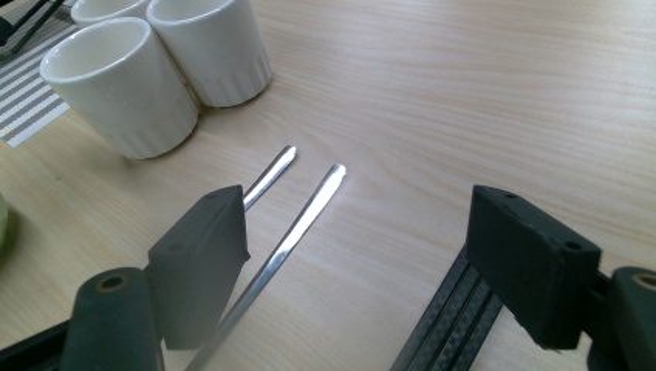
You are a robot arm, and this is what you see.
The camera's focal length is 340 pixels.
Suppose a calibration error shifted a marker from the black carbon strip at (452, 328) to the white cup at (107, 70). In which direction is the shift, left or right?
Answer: left
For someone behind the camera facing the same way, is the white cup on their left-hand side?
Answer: yes
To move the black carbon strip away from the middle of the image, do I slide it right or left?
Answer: right
